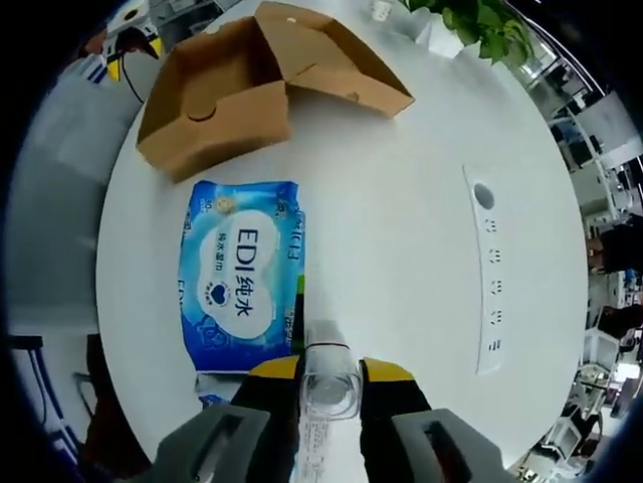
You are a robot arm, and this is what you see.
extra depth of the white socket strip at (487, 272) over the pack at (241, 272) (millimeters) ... 57
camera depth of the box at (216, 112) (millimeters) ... 133
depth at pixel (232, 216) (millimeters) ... 173
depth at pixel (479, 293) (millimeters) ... 220
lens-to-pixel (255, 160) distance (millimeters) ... 214
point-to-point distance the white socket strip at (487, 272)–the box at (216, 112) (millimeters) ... 353
